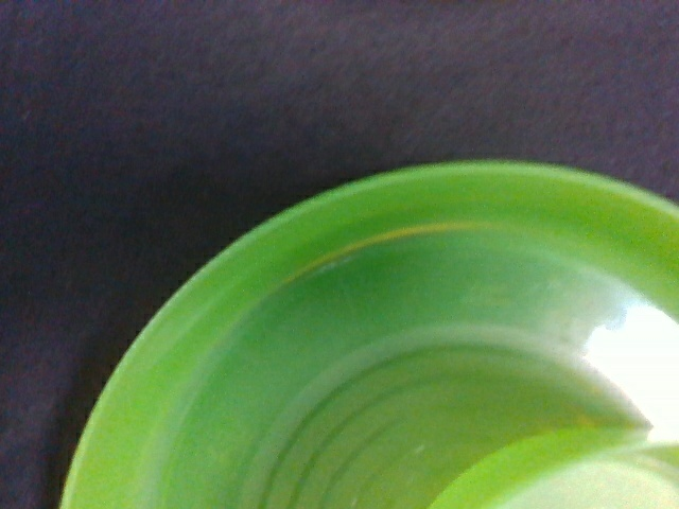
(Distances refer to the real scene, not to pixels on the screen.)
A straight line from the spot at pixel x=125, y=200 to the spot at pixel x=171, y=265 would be 20mm long.
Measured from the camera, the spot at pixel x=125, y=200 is 161mm away.
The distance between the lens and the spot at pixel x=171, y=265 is 160mm.
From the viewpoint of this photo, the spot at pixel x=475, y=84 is 158mm away.
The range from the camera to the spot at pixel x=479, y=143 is 158mm.
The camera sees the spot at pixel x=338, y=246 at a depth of 155mm.
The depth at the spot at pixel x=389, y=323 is 158mm.
